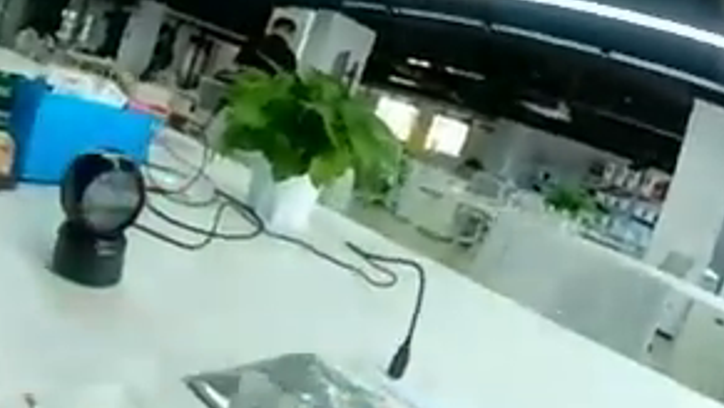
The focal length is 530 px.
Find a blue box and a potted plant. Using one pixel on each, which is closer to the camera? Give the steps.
Blue box: at (55, 125), depth ≈ 71.0 cm
Potted plant: at (304, 125), depth ≈ 93.5 cm
Compare the depths: 71.0 < 93.5
Answer: blue box
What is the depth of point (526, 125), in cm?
505.4
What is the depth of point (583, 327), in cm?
100.1
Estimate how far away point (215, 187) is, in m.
1.154
